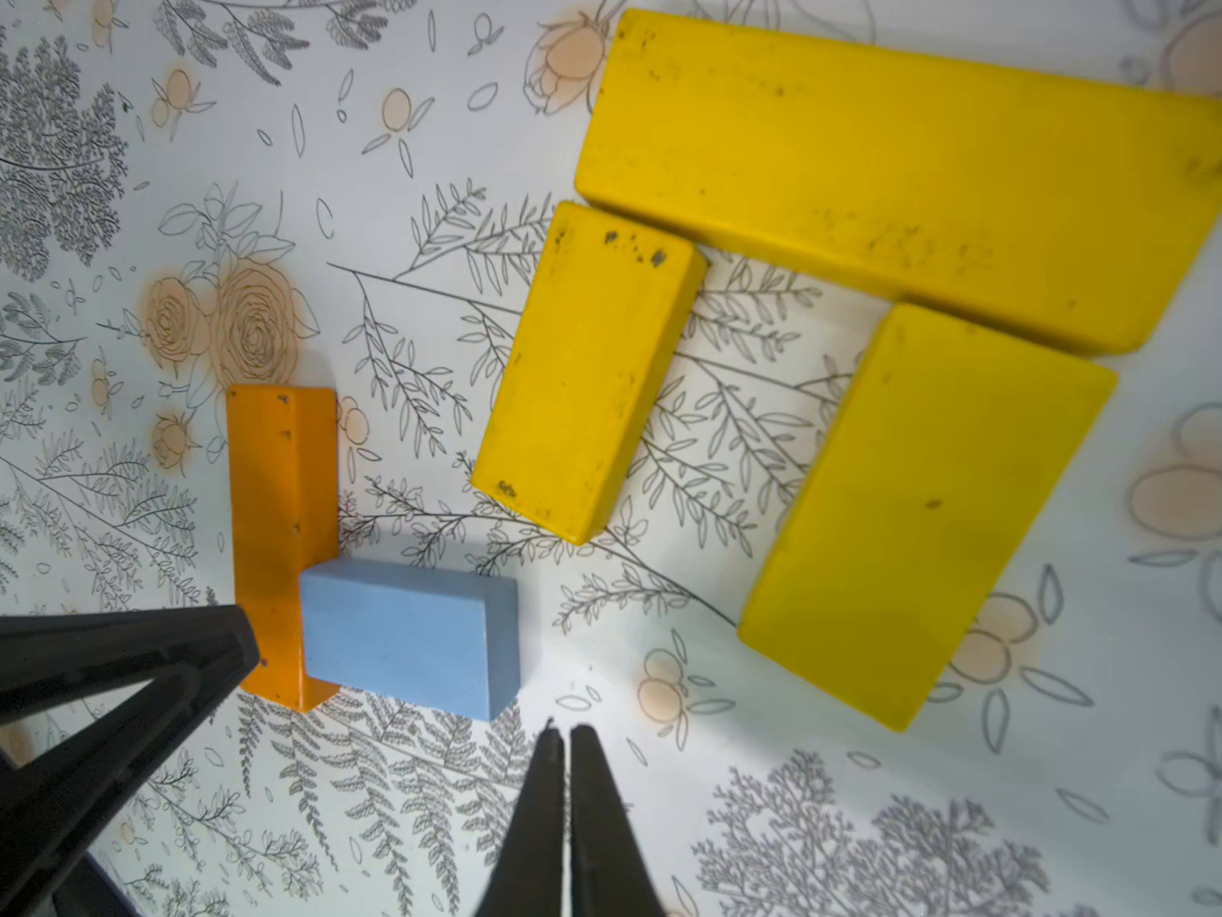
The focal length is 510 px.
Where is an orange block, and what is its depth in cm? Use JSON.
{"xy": [279, 422], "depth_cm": 13.9}
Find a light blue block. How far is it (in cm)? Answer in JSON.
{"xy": [407, 632], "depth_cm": 12.8}
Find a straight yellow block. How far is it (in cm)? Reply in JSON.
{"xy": [621, 275], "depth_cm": 9.8}
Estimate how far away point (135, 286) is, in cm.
18.2
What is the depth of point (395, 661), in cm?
13.1
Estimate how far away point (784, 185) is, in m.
0.09
